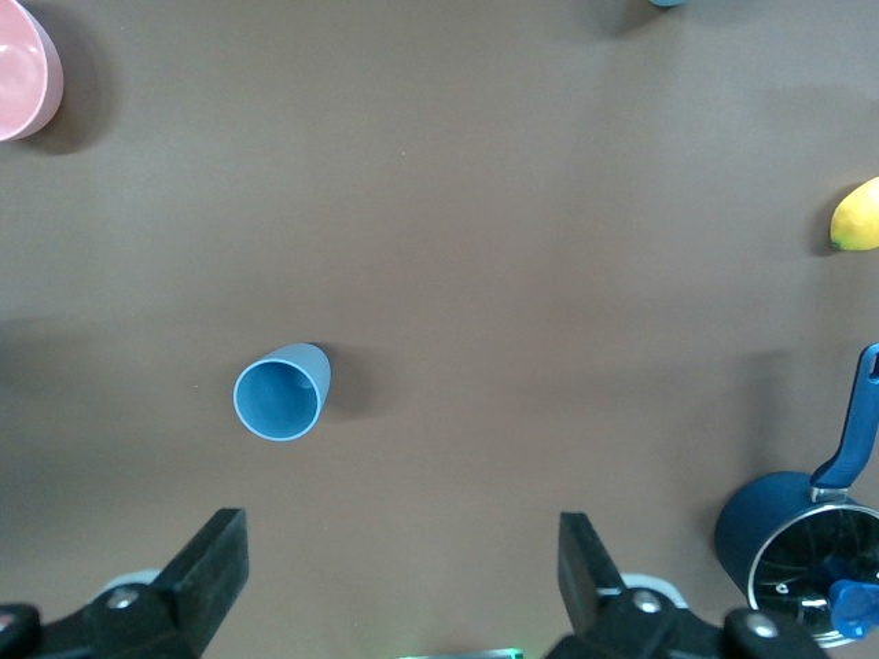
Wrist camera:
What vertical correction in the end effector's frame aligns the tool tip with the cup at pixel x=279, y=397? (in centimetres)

5.0 cm down

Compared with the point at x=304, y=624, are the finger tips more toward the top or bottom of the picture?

top

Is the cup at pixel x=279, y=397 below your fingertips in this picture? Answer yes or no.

no

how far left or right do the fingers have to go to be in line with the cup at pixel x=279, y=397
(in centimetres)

15.1 cm to the left

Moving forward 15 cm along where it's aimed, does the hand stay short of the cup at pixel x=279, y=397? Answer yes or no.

yes

